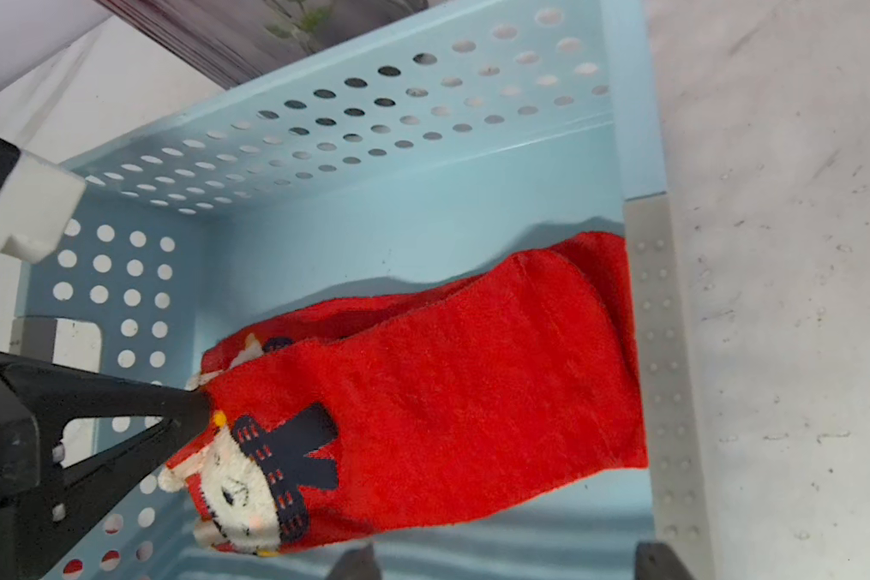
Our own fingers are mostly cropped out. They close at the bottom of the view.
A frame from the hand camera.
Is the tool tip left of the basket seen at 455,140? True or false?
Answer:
False
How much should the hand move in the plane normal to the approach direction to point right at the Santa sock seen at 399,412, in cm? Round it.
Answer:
Move the gripper 4 cm to the left and 8 cm down.
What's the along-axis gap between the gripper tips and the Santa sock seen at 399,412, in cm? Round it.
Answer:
That'd be 13 cm.
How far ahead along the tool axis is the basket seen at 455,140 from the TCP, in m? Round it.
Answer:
0.18 m ahead.
